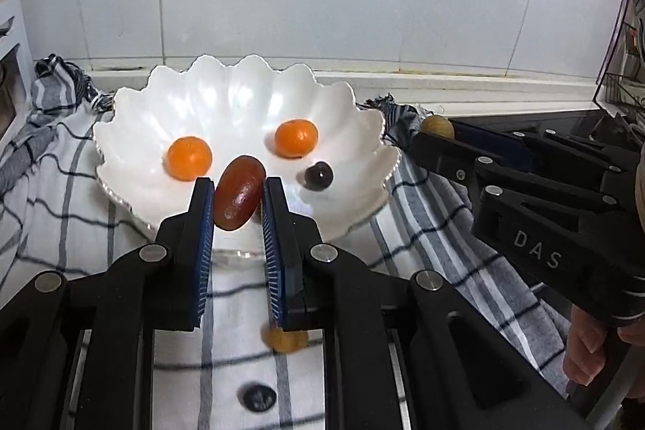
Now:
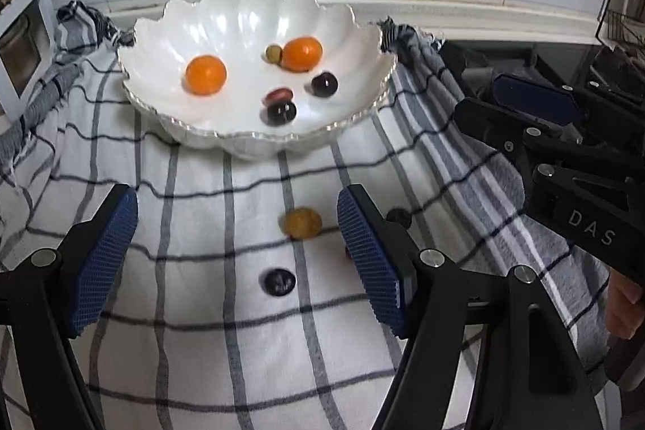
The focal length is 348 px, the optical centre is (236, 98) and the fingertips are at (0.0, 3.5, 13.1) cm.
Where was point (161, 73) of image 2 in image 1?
[141, 151]
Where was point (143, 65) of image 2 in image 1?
[121, 141]
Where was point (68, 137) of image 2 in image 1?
[37, 213]
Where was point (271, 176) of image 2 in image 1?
[256, 281]
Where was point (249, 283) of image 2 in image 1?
[227, 397]
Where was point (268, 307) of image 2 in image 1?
[246, 421]
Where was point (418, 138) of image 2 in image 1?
[416, 238]
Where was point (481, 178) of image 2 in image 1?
[480, 281]
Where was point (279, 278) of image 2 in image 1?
[259, 395]
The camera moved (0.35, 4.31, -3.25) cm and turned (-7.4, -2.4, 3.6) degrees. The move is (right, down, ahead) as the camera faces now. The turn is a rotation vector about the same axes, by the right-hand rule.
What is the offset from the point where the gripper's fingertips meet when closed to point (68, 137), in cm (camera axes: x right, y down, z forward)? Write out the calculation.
Same point in image 1: (37, 213)
Lens distortion: too large to triangulate
Estimated depth ≈ 33.2 cm
Right of the camera ≈ -17.6 cm
Down from the camera ≈ 4.1 cm
From the fingertips = (right, down, depth) - fingertips = (-17.6, 4.1, 33.2) - (0.0, 3.5, 13.1) = (-17.6, 0.6, 20.1) cm
Between the fingers? no
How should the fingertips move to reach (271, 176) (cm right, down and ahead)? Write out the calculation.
Same point in image 1: (256, 281)
Lens distortion: too large to triangulate
Estimated depth ≈ 30.1 cm
Right of the camera ≈ 3.1 cm
Down from the camera ≈ 6.9 cm
From the fingertips = (right, down, depth) - fingertips = (3.1, 6.9, 30.1) - (0.0, 3.5, 13.1) = (3.1, 3.4, 17.0) cm
Between the fingers? no
